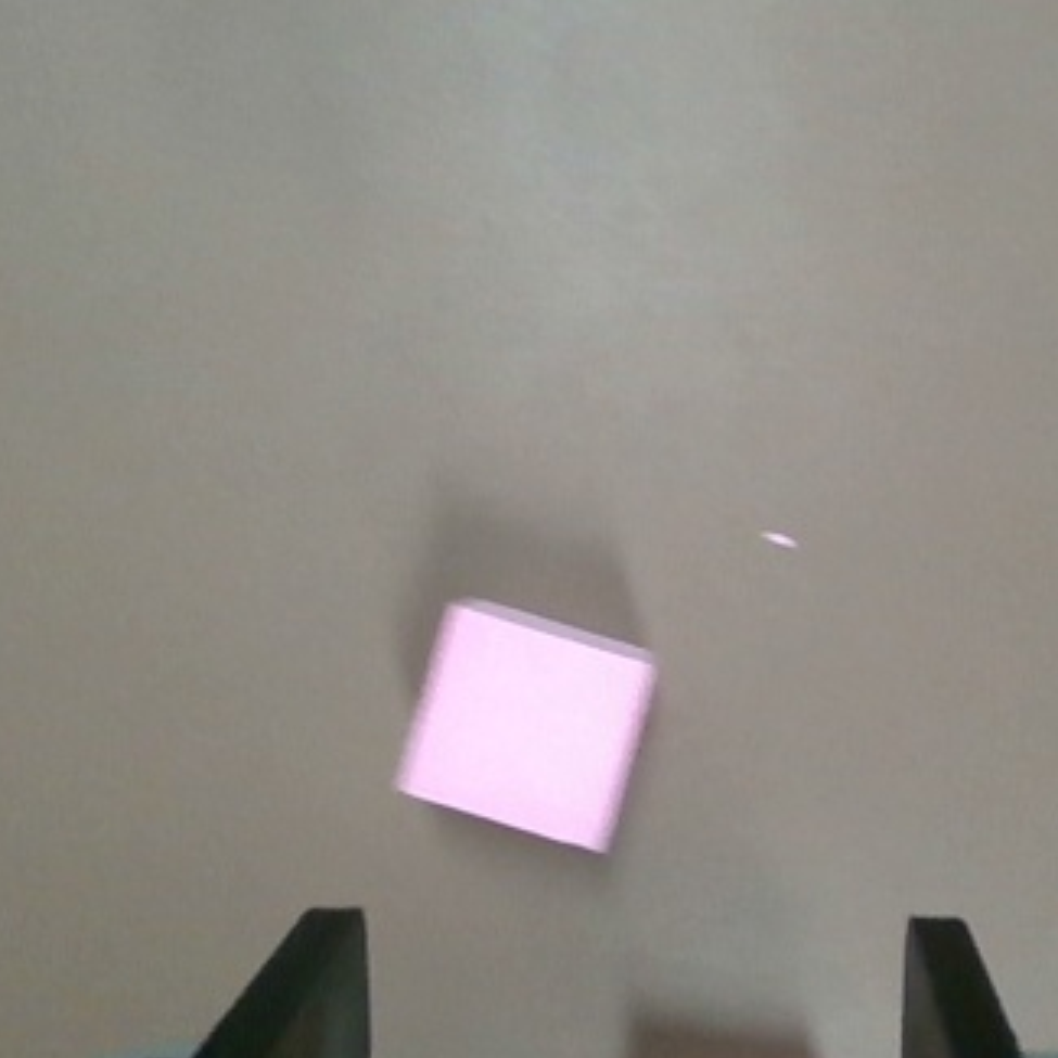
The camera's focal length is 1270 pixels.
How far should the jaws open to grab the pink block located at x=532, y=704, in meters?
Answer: I'd put it at 0.066 meters.
